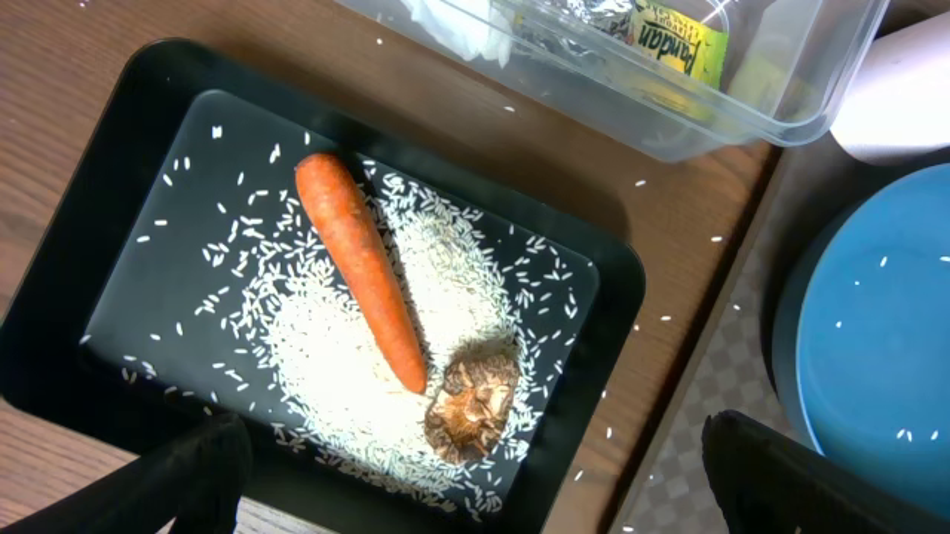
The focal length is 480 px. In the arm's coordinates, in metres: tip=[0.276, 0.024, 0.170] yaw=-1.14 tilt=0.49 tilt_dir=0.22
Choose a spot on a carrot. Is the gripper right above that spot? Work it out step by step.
Carrot: at (331, 199)
Where the gripper would land: (441, 333)
Gap right in the image ≈ -0.057 m
Gap up in the image ≈ 0.070 m
Image right, in the arm's axes = (cos(yaw), sin(yaw)) = (cos(-1.14), sin(-1.14)) = (0.418, -0.909)
Image up, in the arm's axes = (-sin(yaw), cos(yaw)) = (0.909, 0.418)
Move = gap right × image right + gap up × image up = -0.057 × (0.418, -0.909) + 0.070 × (0.909, 0.418) = (0.040, 0.081) m
Target = tip + move = (0.276, 0.024) + (0.040, 0.081) = (0.316, 0.105) m
Distance to move = √(0.040² + 0.081²) = 0.090 m
Lined up (within 0.02 m)? 0.090 ≥ 0.02, so no
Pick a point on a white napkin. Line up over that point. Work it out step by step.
White napkin: at (456, 30)
Where the gripper would land: (441, 333)
Gap right in the image ≈ 0.004 m
Gap up in the image ≈ 0.154 m
Image right, in the arm's axes = (cos(yaw), sin(yaw)) = (cos(-1.14), sin(-1.14)) = (0.418, -0.909)
Image up, in the arm's axes = (-sin(yaw), cos(yaw)) = (0.909, 0.418)
Move = gap right × image right + gap up × image up = 0.004 × (0.418, -0.909) + 0.154 × (0.909, 0.418) = (0.142, 0.061) m
Target = tip + move = (0.276, 0.024) + (0.142, 0.061) = (0.418, 0.085) m
Distance to move = √(0.142² + 0.061²) = 0.155 m
Already lined up (within 0.02 m)? 0.155 ≥ 0.02, so no
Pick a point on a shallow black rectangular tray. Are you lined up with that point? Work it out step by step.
Shallow black rectangular tray: at (54, 386)
Where the gripper would land: (441, 333)
Gap right in the image ≈ -0.197 m
Gap up in the image ≈ -0.027 m
Image right, in the arm's axes = (cos(yaw), sin(yaw)) = (cos(-1.14), sin(-1.14)) = (0.418, -0.909)
Image up, in the arm's axes = (-sin(yaw), cos(yaw)) = (0.909, 0.418)
Move = gap right × image right + gap up × image up = -0.197 × (0.418, -0.909) + (-0.027) × (0.909, 0.418) = (-0.107, 0.168) m
Target = tip + move = (0.276, 0.024) + (-0.107, 0.168) = (0.169, 0.192) m
Distance to move = √((-0.107)² + 0.168²) = 0.199 m
Lined up (within 0.02 m)? 0.199 ≥ 0.02, so no
